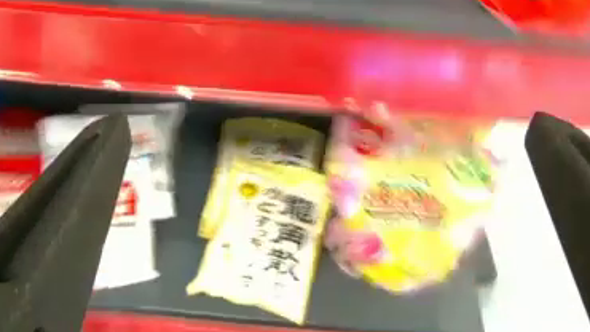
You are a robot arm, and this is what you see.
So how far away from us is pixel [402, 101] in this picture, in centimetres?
26.1
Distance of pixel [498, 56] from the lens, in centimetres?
24.8
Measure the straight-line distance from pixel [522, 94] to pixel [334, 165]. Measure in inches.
11.3
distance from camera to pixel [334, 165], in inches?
21.1
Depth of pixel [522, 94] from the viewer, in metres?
0.259
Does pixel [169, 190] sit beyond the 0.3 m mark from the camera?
yes
